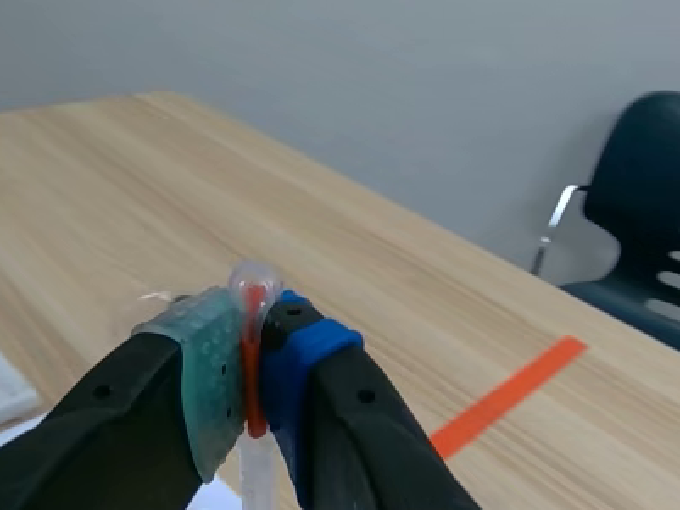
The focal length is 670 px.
Question: depth of the point at x=61, y=83
Measure in inches.
Answer: 50.8

Question: Identify the one closer to the camera: the point at x=616, y=417 or the point at x=636, y=117.
Answer: point at x=616, y=417

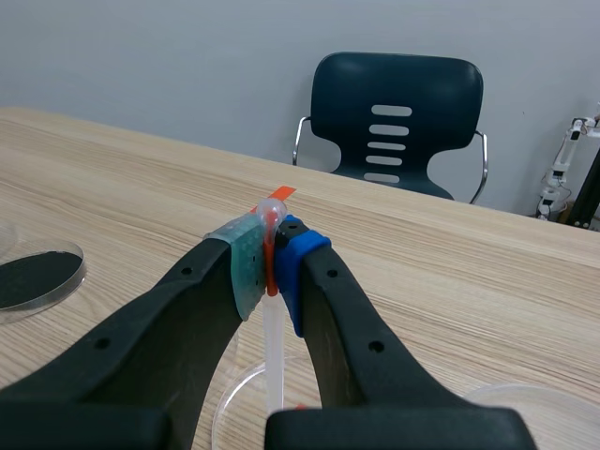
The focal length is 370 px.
Question: depth of the point at x=383, y=223
Measure in inches.
Answer: 15.3

Question: Identify the one closer to the camera: the point at x=128, y=152 or the point at x=490, y=152.
Answer: point at x=128, y=152

